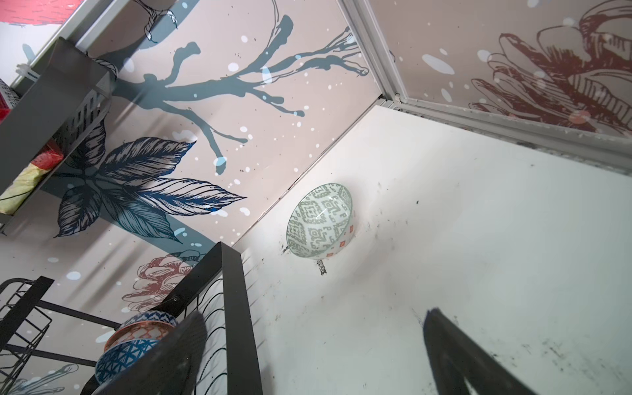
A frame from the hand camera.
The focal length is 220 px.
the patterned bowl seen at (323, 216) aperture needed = 108 millimetres
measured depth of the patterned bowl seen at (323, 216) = 383 millimetres
